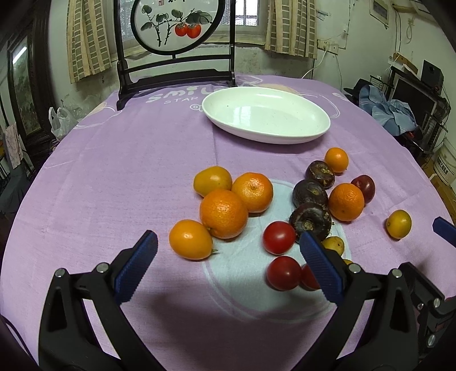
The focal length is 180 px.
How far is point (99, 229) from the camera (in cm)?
15.9
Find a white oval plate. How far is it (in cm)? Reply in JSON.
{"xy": [265, 115], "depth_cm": 34.2}
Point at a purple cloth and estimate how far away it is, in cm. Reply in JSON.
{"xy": [119, 177], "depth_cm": 21.5}
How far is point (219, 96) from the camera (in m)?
0.367
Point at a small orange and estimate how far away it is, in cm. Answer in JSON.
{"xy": [254, 188], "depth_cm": 17.0}
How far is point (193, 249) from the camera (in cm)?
13.3
